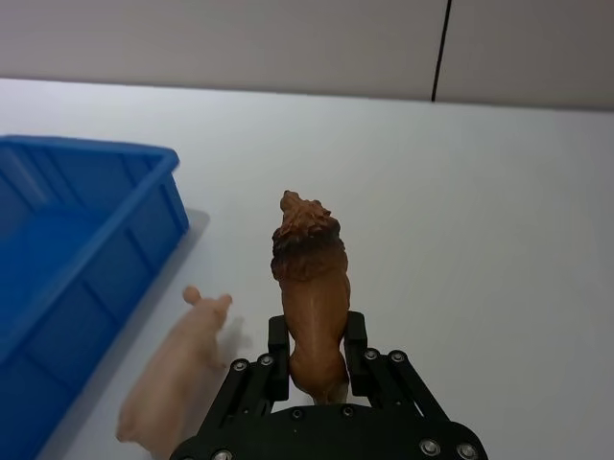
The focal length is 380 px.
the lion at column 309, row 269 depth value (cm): 16
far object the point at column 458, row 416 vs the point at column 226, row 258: point at column 226, row 258
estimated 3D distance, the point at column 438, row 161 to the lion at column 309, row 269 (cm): 26
